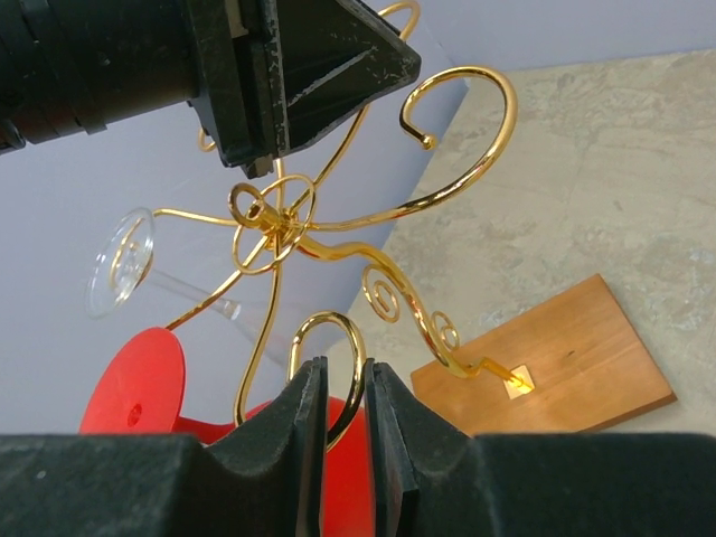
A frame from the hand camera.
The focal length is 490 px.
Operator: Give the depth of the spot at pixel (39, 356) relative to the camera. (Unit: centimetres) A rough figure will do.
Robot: 47
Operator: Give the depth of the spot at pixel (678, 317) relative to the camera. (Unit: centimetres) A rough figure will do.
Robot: 39
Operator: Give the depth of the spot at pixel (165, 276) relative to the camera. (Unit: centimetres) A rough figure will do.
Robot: 53
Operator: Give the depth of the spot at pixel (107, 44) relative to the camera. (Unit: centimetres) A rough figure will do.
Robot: 14
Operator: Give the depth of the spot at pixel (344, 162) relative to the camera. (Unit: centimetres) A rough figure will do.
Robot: 63
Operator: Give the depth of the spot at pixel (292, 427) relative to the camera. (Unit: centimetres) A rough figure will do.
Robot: 9
